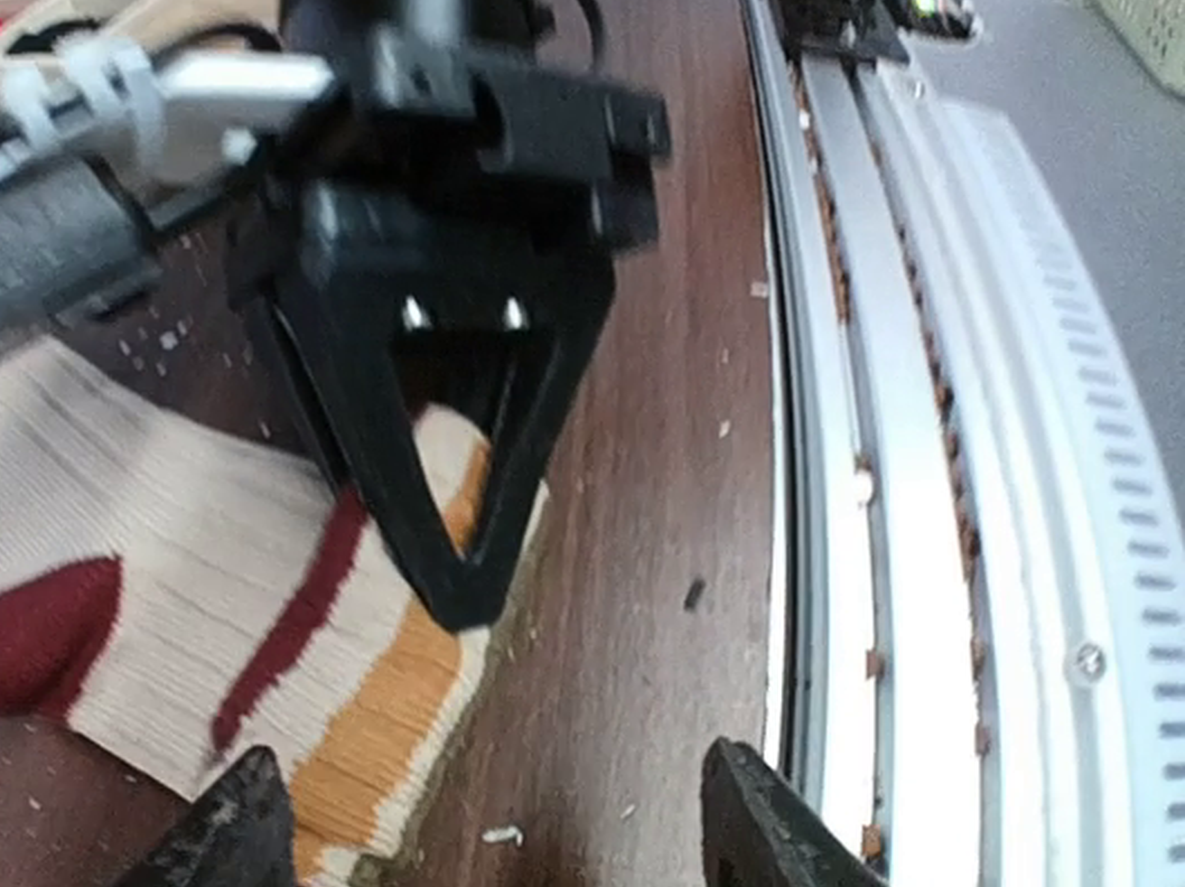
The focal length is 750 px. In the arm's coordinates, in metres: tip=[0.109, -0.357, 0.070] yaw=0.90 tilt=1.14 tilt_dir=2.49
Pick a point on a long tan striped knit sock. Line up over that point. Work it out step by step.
Long tan striped knit sock: at (166, 590)
Spot straight below the gripper: (508, 833)
Error right in the picture ≈ -0.082 m
Error up in the picture ≈ 0.051 m
Picture right, in the arm's axes = (cos(yaw), sin(yaw)) = (cos(0.90), sin(0.90)) = (0.622, 0.783)
Picture up, in the arm's axes = (-sin(yaw), cos(yaw)) = (-0.783, 0.622)
Move = error right * picture right + error up * picture up = -0.082 * (0.622, 0.783) + 0.051 * (-0.783, 0.622) = (-0.091, -0.032) m
New position = tip + move = (0.109, -0.357) + (-0.091, -0.032) = (0.018, -0.389) m
Distance to move = sqrt((-0.091)^2 + (-0.032)^2) = 0.096 m
Lined up before moving (within 0.02 m)? 0.096 >= 0.02, so no
